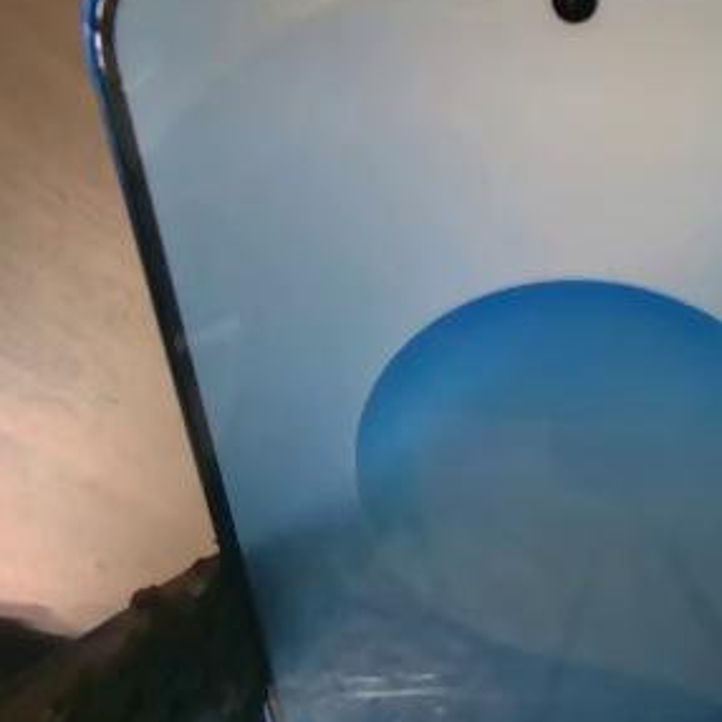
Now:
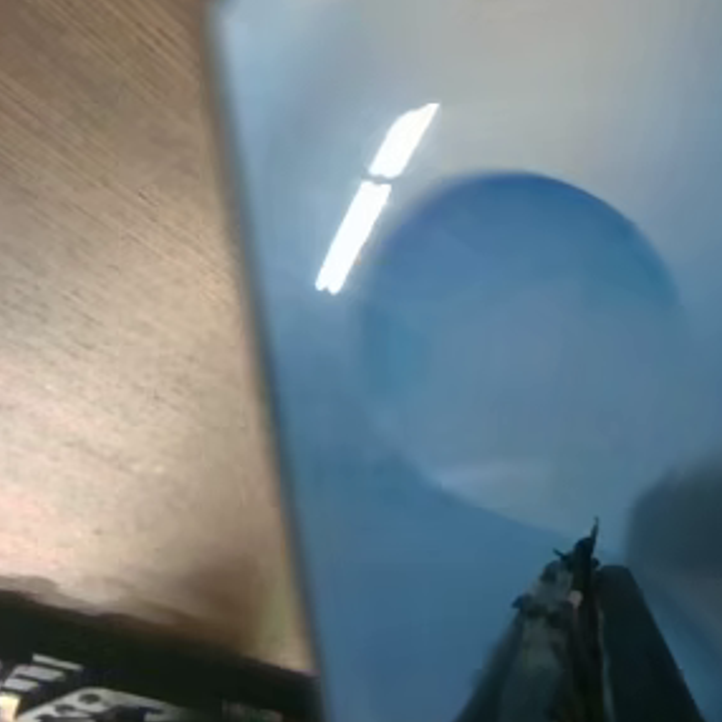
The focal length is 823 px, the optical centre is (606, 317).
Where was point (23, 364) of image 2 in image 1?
[50, 415]
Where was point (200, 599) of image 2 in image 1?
hidden
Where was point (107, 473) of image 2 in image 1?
[116, 513]
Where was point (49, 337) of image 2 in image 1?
[78, 392]
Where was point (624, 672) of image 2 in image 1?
on the gripper
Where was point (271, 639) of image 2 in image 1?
hidden
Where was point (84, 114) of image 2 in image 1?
hidden
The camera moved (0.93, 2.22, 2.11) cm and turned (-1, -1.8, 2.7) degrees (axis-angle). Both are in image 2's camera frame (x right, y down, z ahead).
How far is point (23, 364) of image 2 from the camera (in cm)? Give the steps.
Same point in image 1: (50, 415)
Lens distortion: too large to triangulate
Estimated depth ~ 26.7 cm
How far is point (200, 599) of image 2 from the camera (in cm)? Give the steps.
Same point in image 1: hidden, so can't triangulate
Estimated depth ~ 40.7 cm
